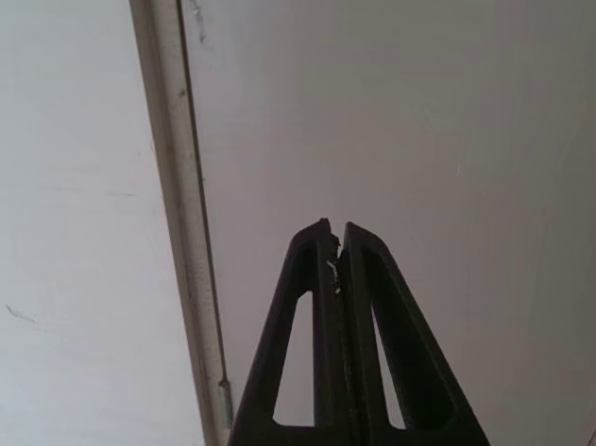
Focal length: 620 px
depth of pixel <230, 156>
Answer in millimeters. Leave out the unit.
633
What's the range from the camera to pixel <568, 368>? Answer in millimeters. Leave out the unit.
744
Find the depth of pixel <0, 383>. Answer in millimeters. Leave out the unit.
884
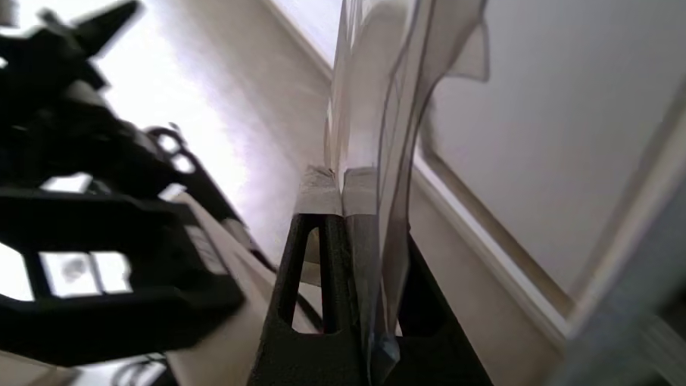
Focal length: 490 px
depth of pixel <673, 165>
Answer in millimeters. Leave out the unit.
631
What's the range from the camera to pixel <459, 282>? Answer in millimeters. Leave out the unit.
1428
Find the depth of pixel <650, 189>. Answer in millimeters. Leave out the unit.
693
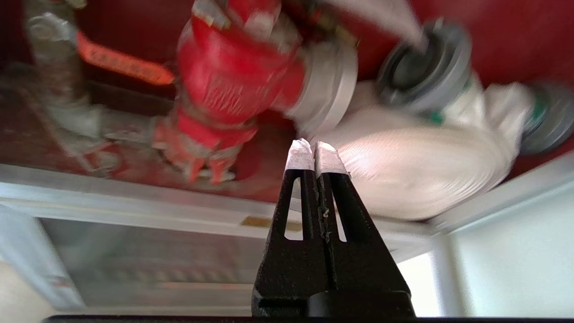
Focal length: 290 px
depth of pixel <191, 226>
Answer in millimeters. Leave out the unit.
392
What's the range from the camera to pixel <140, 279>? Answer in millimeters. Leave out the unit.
641
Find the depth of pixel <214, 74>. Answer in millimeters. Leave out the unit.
245
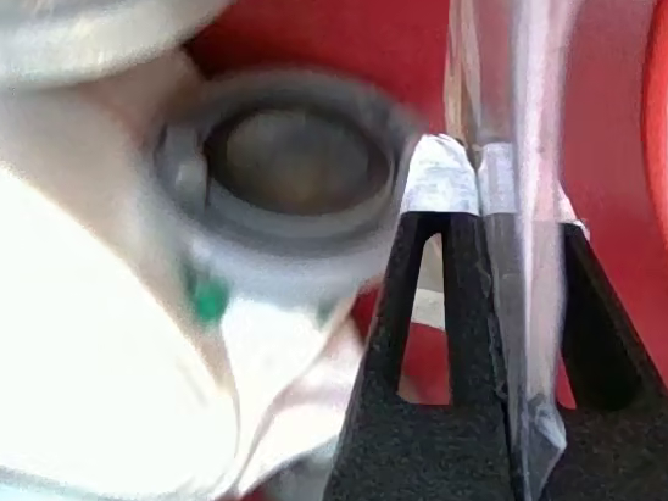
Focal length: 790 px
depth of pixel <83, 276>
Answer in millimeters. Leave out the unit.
295
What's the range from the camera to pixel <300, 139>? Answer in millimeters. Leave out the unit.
316
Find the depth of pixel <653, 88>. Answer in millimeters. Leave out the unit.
202
